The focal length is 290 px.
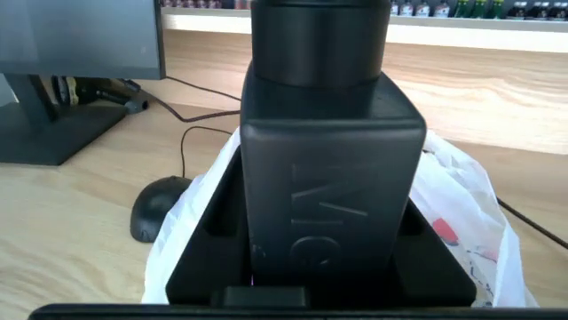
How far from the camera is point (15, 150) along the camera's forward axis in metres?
0.421

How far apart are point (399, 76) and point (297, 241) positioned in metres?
0.448

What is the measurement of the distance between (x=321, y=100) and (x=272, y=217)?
2.7 centimetres

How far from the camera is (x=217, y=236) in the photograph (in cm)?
7.9

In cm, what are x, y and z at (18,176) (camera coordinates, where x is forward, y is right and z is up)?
(38.2, -34.6, -2.0)

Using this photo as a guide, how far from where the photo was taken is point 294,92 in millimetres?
63

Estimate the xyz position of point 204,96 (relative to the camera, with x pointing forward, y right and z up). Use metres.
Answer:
(0.558, -0.146, 0.125)

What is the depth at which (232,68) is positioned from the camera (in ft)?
1.698

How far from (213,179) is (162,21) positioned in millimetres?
289

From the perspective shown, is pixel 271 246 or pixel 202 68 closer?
pixel 271 246

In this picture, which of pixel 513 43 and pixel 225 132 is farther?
pixel 225 132

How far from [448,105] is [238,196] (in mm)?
463

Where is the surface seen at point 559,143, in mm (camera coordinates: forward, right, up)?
(432, 421, 27)

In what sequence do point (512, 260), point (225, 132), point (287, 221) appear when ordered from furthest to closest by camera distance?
point (225, 132) > point (512, 260) > point (287, 221)

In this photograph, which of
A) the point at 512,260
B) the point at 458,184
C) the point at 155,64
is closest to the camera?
the point at 512,260

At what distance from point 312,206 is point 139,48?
403 mm

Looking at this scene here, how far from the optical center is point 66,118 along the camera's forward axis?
507 millimetres

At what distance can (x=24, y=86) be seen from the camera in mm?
455

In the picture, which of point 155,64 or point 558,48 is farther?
point 155,64

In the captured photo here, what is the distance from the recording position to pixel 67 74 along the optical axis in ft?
1.328

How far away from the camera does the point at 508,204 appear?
340 millimetres

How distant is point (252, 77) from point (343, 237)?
4.4cm

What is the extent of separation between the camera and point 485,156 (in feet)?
1.408
